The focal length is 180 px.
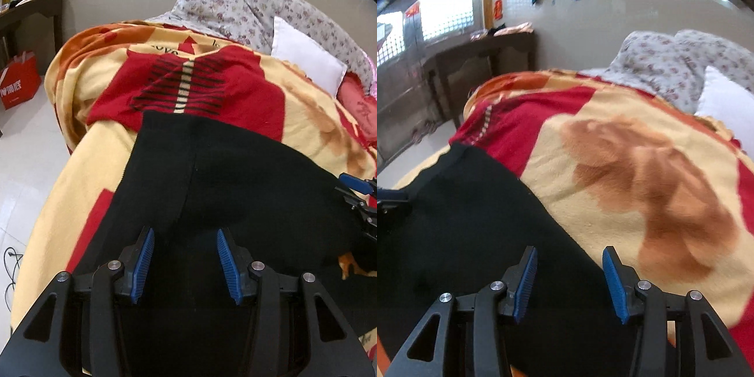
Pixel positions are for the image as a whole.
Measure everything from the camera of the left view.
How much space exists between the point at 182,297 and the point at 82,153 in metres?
0.16

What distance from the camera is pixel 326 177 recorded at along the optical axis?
17.3 cm

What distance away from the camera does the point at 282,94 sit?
180mm

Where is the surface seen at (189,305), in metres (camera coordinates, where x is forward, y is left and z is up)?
(0.106, -0.001, -0.082)

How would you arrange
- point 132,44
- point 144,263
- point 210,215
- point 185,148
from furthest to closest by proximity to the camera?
point 132,44, point 185,148, point 210,215, point 144,263

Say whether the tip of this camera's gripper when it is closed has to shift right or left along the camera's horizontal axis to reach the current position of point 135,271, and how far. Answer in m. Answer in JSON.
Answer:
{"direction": "left", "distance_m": 0.022}

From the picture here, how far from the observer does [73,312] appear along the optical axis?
0.05 metres

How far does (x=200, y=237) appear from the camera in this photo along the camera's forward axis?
13.2 cm

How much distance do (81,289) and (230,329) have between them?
4.12 inches

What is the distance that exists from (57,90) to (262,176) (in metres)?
0.36

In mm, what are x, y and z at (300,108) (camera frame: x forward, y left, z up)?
(182, -146, 103)

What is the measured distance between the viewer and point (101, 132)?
0.549 ft

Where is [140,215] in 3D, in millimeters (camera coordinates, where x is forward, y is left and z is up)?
(129, 36, -20)

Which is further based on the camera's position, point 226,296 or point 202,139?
point 202,139

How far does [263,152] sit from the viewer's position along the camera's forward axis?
170 millimetres

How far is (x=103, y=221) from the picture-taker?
12.5 centimetres

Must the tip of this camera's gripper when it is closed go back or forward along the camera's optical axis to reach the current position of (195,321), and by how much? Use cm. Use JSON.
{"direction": "back", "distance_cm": 3.0}

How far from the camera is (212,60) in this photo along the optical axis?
17.5 cm

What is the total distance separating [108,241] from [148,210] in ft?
0.13

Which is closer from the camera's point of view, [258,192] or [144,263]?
[144,263]

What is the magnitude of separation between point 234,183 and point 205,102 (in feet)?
0.34

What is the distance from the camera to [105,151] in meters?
0.16

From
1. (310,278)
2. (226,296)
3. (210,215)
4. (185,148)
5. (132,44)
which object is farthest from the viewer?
(132,44)

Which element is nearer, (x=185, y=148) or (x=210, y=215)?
(x=210, y=215)

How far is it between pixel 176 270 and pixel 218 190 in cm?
7.4

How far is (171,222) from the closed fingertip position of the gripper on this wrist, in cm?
1.4

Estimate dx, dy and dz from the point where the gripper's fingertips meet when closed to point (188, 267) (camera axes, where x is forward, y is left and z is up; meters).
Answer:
(-0.010, -0.003, -0.021)
